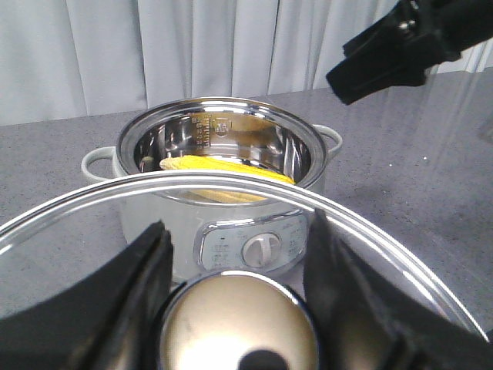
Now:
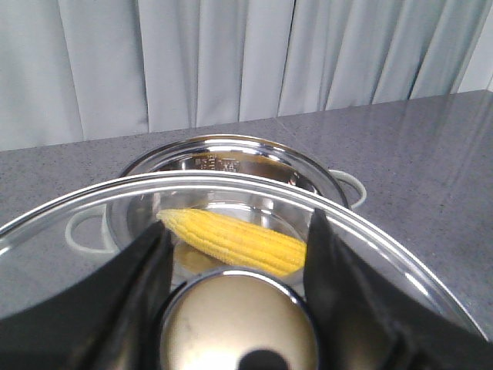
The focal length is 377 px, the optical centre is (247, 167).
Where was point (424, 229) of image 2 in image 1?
[398, 184]
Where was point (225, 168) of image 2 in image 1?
[218, 127]
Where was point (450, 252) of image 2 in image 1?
[421, 202]
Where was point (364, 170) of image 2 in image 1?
[347, 138]
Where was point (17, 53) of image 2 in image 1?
[26, 31]
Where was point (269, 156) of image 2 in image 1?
[256, 114]
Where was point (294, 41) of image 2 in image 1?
[281, 21]
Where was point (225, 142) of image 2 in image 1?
[217, 103]
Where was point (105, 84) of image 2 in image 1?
[106, 61]
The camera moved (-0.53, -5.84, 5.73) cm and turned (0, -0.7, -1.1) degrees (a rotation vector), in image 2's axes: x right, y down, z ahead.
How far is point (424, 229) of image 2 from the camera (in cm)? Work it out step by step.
Same point in image 1: (398, 184)
Lens distortion: small
Without the rotation = (398, 184) rotated by (0, 0.7, 1.1) degrees = (403, 187)
Disparity in y = 187 − 229 = -42 px
Pixels from centre = 187 − 167 = 20 px
Depth = (focal length × move down − pixels from centre × move ahead) ÷ disparity = (377 × (-5.84) − 20 × 5.73) ÷ (-42) = (-2201.68 − 114.6) ÷ (-42) = -2316.28 ÷ (-42) = 55.1 cm
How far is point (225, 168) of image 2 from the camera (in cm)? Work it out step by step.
Same point in image 1: (218, 127)
Lens distortion: small
Without the rotation = (218, 127) rotated by (0, 0.7, 1.1) degrees = (223, 127)
Disparity in y = 127 − 168 = -41 px
Pixels from centre = 127 − 167 = -40 px
Depth = (focal length × move down − pixels from centre × move ahead) ÷ disparity = (377 × (-5.84) − (-40) × 5.73) ÷ (-41) = (-2201.68 − (-229.2)) ÷ (-41) = -1972.48 ÷ (-41) = 48.1 cm
